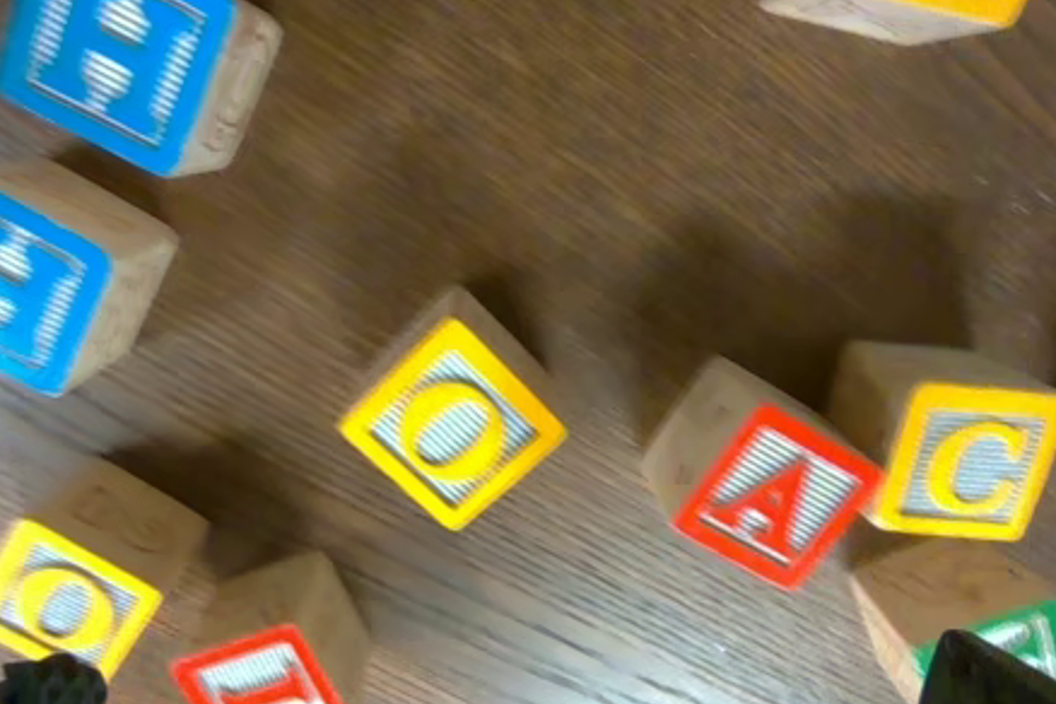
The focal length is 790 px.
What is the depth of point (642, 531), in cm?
18.3
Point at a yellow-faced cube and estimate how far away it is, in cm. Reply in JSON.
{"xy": [951, 418], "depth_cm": 14.1}
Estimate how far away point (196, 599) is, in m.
0.188
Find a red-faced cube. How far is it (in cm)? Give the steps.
Location: (763, 485)
Edge pixels: (669, 417), (838, 538)
Size in the image = √((838 − 669)² + (538 − 417)²) = 208 px
Real size ≈ 4.1 cm
Depth = focal length × real size / size in the image = 790 × 4.1 / 208 = 15.6 cm
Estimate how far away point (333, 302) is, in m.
0.163
